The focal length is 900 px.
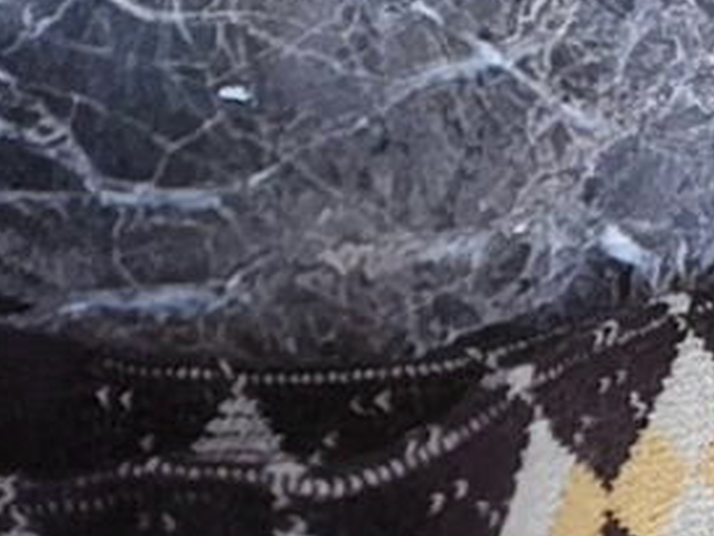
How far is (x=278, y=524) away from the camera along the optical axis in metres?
0.077

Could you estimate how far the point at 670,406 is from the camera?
0.103m

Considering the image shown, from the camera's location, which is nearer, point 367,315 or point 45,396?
point 45,396

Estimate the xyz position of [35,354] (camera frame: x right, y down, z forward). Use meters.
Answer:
(-0.029, 0.008, 0.079)

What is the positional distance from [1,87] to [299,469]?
0.154ft

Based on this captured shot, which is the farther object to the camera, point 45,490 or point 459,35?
point 459,35

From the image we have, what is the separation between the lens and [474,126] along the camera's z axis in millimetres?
104

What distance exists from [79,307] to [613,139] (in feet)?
0.227

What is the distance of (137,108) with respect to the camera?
89 mm

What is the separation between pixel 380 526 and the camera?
80mm

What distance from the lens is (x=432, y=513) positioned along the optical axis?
0.268ft

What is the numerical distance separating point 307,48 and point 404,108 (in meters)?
0.013

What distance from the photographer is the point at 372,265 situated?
100mm

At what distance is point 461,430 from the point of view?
8.3 centimetres

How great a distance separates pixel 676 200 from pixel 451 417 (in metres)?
0.053

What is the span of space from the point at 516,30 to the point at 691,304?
40 millimetres

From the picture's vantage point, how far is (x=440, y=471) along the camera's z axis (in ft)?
0.267

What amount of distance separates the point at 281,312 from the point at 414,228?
1.8 cm

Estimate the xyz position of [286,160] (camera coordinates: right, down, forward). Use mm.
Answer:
(-8, -11, 95)

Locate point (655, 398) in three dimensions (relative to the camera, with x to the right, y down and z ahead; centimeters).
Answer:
(3.6, 1.5, 10.2)
